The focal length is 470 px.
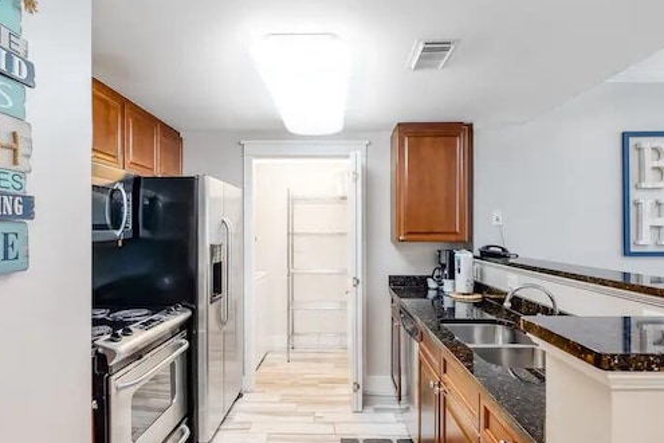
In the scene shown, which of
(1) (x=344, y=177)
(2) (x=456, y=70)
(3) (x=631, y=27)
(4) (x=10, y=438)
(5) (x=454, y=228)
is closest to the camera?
(4) (x=10, y=438)

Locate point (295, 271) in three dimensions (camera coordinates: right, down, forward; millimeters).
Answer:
(-407, 566, 5216)

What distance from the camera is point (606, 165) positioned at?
3658mm

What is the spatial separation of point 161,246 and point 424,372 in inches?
65.3

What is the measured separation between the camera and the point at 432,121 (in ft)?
11.5

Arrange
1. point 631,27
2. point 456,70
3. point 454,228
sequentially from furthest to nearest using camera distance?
point 454,228
point 456,70
point 631,27

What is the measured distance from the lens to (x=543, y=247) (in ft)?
12.1

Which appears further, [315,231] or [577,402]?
[315,231]

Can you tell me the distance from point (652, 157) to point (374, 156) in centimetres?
213

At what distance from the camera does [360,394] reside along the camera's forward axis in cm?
347

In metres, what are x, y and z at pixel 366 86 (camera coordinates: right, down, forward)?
(0.20, -0.75, 2.63)

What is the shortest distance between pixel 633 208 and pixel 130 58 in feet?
11.9

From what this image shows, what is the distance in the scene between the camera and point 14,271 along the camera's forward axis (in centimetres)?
105

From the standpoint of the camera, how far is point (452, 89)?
2728mm

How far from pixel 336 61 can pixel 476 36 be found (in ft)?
1.96

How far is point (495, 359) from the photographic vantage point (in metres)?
2.08

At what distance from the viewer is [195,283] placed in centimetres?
275

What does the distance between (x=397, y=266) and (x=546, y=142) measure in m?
1.52

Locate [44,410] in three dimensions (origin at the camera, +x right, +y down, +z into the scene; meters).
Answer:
(-0.74, 0.49, 1.18)

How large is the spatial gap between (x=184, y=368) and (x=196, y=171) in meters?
1.76

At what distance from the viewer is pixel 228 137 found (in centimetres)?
390

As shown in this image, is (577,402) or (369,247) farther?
(369,247)
